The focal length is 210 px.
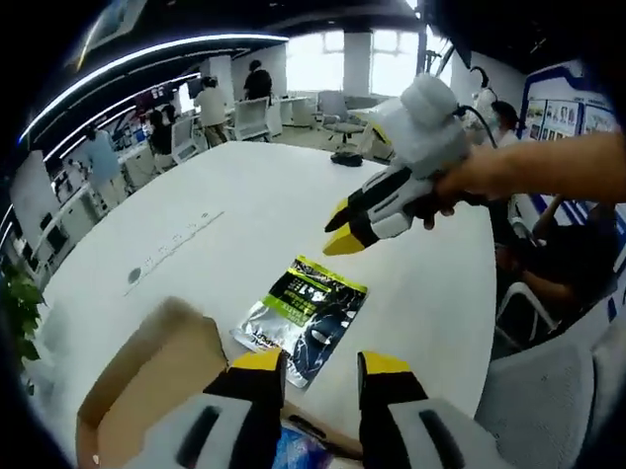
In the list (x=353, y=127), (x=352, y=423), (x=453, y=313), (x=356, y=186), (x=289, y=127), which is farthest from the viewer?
(x=289, y=127)

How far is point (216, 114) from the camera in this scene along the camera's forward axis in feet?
7.628

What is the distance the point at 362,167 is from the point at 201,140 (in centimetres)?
306.8

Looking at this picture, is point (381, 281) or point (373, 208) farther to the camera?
point (381, 281)

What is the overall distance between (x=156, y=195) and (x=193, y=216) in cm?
31.5

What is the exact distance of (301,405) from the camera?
0.539 feet

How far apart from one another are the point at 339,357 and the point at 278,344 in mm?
74

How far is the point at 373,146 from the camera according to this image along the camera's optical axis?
7.604ft

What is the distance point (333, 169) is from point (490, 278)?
48.7 centimetres

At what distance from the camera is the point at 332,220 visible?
241 mm

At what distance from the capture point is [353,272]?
301 mm

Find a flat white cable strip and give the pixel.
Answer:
[180,245]

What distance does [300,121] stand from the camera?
4.122 metres

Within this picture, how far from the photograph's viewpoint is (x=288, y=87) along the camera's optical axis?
409.5 cm

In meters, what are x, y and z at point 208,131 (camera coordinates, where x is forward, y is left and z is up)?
(2.494, 1.526, 1.530)

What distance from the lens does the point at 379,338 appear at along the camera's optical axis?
221 millimetres

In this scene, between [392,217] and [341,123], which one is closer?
[392,217]

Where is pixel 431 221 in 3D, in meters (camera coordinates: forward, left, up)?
(0.189, -0.121, 0.016)
